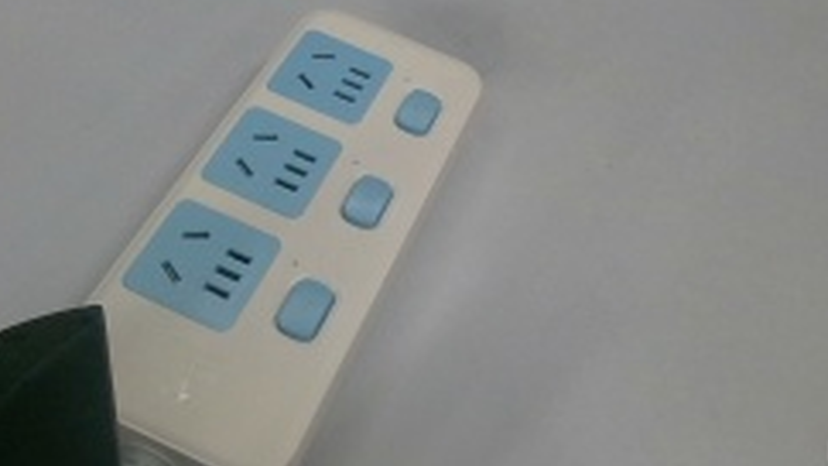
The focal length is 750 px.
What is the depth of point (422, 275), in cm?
25.7
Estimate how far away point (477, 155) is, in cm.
28.6
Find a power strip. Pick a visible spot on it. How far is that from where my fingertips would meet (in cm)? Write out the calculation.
Where the fingertips would meet: pixel (470, 330), depth ≈ 11.4 cm
Power strip: pixel (237, 289), depth ≈ 20.9 cm
Ahead = object depth - fingertip depth = 20.9 - 11.4 = 9.5 cm
Right of the fingertips ≈ -5.7 cm
Down from the fingertips ≈ -0.5 cm
Distance = √(ahead² + right² + down²) = √(9.5² + (-5.7)² + (-0.5)²) = 11.1 cm
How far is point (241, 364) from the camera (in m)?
0.20
